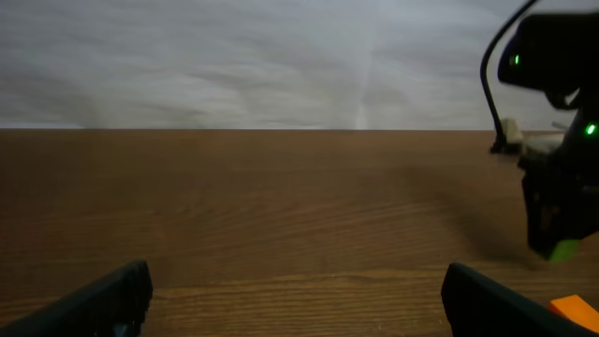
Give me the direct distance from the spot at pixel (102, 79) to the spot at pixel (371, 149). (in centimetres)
52 centimetres
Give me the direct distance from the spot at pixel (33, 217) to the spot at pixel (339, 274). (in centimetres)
37 centimetres
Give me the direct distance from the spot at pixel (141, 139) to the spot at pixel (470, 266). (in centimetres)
56 centimetres
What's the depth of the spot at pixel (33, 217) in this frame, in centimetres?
37 centimetres
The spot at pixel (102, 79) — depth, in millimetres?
556 millimetres
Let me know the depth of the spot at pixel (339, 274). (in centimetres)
32 centimetres
